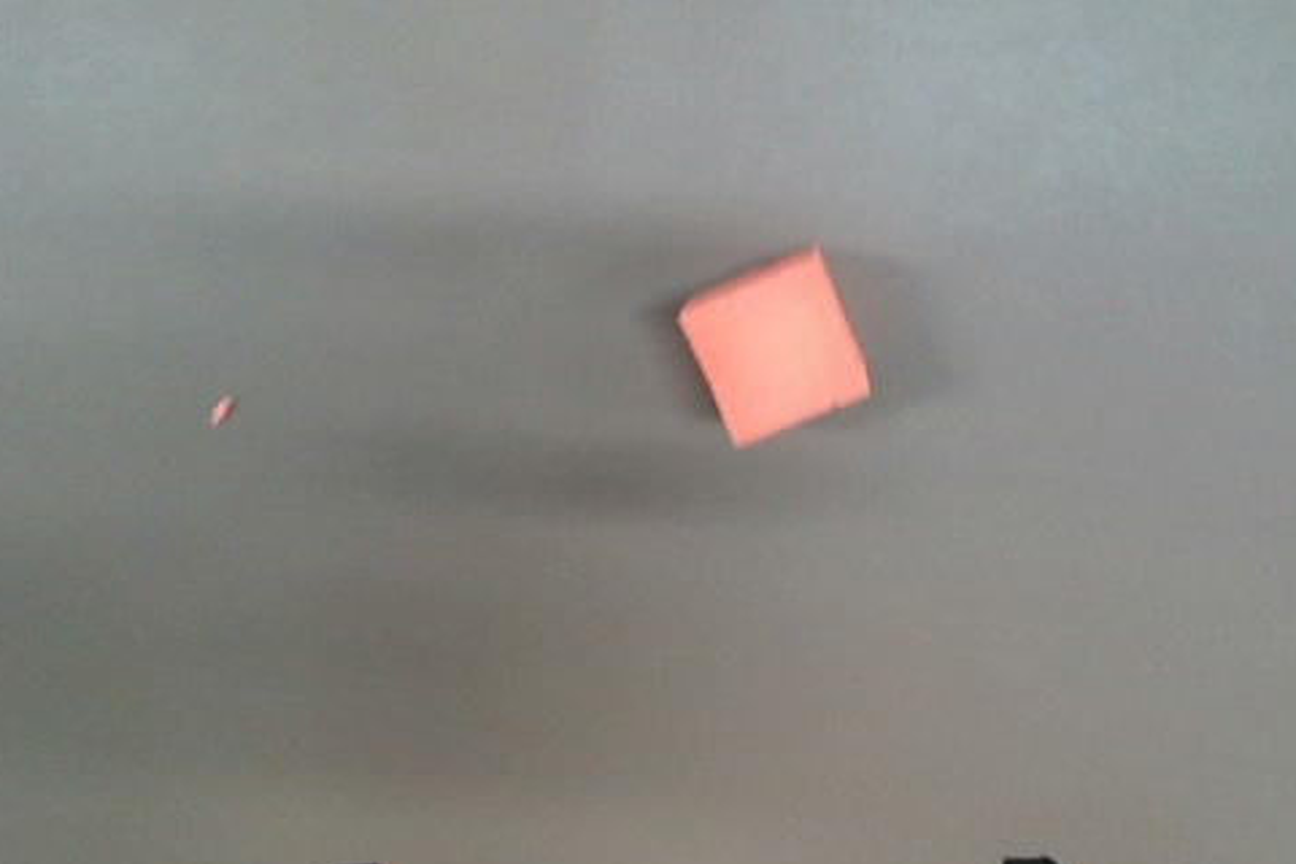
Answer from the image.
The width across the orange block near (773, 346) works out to 62 mm.
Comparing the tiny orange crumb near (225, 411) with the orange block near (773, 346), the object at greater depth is the tiny orange crumb.
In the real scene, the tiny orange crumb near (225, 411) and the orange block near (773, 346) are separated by 273 mm, point to point.
